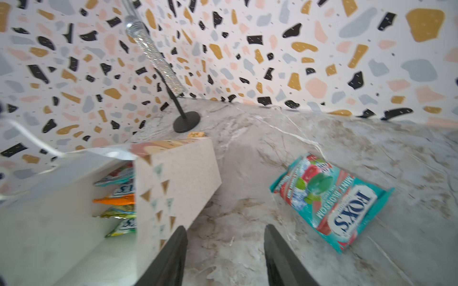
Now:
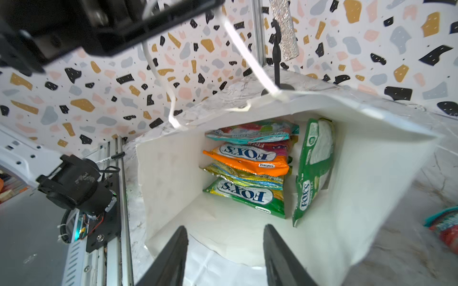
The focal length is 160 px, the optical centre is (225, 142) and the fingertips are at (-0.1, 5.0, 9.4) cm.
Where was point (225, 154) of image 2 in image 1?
[116, 195]
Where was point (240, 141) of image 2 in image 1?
[122, 180]
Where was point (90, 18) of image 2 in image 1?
out of view
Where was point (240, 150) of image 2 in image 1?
[131, 186]
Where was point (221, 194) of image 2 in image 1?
[121, 233]
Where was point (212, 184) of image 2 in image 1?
[116, 227]
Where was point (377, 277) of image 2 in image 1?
[251, 243]
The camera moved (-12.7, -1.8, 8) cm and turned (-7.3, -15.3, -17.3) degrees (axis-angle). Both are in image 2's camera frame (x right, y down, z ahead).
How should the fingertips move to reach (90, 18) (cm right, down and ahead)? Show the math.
Match in image 1: out of view, so can't triangulate
Depth ≈ 8.6 cm
Right of the camera ≈ -7.3 cm
Down from the camera ≈ -6.2 cm
Offset = (right, down, depth) − fingertips = (-7.3, -6.2, 8.6) − (-0.1, 5.0, 9.4) = (-7.2, -11.2, -0.8) cm
Between the fingers? no
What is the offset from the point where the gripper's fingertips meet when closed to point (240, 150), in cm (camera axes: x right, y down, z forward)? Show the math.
Match in image 1: (131, 186)
Lens distortion: small
Corrected for the turn = (131, 186) rotated by (7.3, 15.3, 17.3) degrees = (178, 141)
Parallax in x = 178 − 240 = -62 px
Pixels from centre = 178 − 225 = -47 px
Depth = (focal length × move right − pixels from centre × move ahead) / parallax = (160 × (-12.7) − (-47) × 8) / (-62) = (-2032 − (-376)) / (-62) = -1656 / (-62) = 26.7 cm
Right of the camera = (x − centre x) × depth / focal length = (240 − 225) × 26.7 / 160 = 2.5 cm
Down from the camera = (y − centre y) × depth / focal length = (150 − 142) × 26.7 / 160 = 1.3 cm
Offset = (right, down, depth) − fingertips = (2.5, 1.3, 26.7) − (-0.1, 5.0, 9.4) = (2.6, -3.7, 17.3) cm
Between the fingers? no
